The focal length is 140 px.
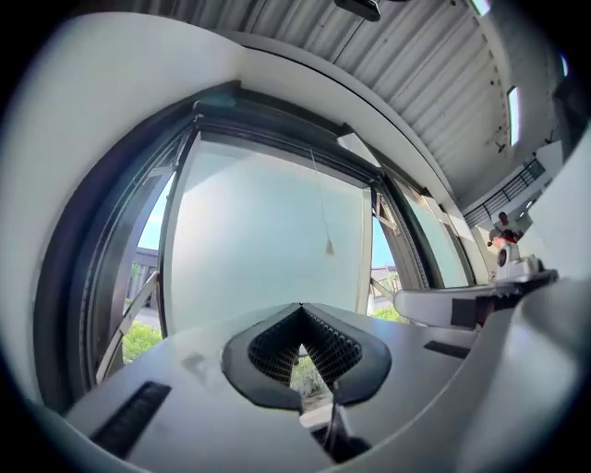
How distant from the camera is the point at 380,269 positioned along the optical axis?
22.37 inches

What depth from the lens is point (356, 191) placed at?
663 mm

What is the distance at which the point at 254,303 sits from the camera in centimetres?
41.0

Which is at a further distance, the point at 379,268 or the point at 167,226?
the point at 379,268

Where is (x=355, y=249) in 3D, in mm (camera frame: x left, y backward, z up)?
(-270, -620, -65)

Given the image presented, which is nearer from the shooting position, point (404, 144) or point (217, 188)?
point (217, 188)

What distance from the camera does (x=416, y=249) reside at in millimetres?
426

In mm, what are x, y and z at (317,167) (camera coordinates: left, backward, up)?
(-81, -545, 285)

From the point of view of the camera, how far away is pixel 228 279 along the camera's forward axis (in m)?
0.385

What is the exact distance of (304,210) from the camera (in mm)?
521

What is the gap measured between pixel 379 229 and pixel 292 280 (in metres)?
0.467

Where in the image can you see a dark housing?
(277, 111)

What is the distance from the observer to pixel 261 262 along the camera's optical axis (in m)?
0.434

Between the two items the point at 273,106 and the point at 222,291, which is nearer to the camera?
the point at 222,291

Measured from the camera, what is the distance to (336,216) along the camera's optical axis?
1.924ft

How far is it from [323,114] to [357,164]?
76.3 cm

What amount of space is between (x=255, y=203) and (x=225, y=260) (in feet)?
0.660

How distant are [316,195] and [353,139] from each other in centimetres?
67.8
